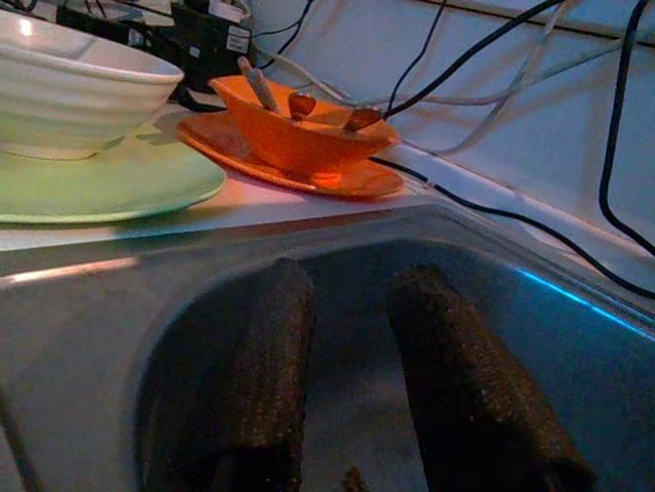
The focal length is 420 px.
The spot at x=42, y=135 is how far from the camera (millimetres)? Looks like 222 millimetres.
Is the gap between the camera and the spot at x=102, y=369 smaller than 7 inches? Yes
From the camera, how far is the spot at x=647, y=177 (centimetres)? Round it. About 37 centimetres from the camera.
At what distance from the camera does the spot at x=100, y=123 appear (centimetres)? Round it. That's 23 centimetres.
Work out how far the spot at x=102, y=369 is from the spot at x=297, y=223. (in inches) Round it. Looks like 7 inches.
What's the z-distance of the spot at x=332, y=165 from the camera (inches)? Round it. It's roughly 15 inches from the lens.
